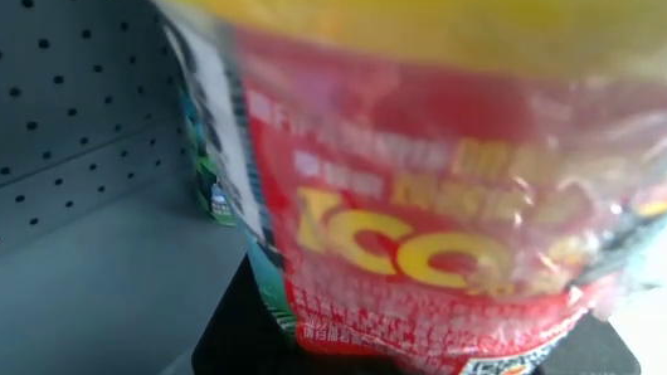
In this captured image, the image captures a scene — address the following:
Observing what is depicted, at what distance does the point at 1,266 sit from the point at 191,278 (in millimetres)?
130

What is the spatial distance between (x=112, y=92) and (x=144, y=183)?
0.308 ft

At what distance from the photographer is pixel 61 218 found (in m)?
0.333

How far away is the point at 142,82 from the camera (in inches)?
12.85

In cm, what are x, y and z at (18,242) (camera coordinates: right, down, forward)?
(-23.2, 4.0, 31.7)

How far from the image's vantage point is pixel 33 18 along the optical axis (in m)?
0.251

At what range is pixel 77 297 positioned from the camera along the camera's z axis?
0.978 feet

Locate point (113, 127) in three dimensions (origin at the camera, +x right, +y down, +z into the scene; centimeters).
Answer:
(-16.9, -4.7, 32.8)

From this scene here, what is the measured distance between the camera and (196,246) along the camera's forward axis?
344 millimetres

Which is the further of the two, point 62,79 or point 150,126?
point 150,126

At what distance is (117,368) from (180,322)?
0.145ft

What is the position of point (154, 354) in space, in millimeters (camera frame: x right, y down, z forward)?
(-116, 108, 276)

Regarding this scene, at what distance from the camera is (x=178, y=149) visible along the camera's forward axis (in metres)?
0.389

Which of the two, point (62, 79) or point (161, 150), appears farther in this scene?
point (161, 150)

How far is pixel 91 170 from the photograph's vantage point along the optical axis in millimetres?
334

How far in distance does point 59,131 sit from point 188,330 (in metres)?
0.165

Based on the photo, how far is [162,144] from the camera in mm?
373

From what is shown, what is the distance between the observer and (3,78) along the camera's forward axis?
0.257 m

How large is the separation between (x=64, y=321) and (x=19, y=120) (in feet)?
0.441

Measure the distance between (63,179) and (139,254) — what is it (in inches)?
3.06
